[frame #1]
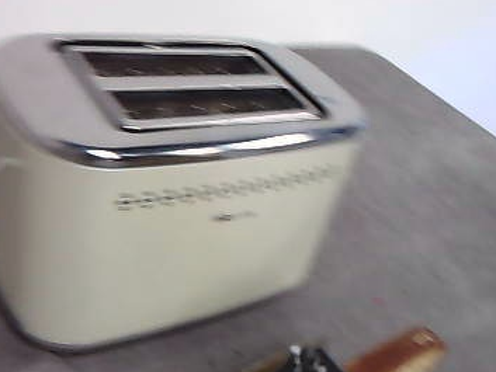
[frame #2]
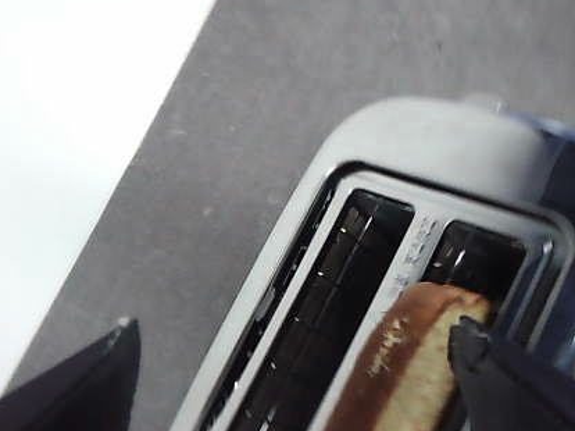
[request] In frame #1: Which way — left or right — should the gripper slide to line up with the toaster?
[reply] Left
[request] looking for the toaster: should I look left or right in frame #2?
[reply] Right
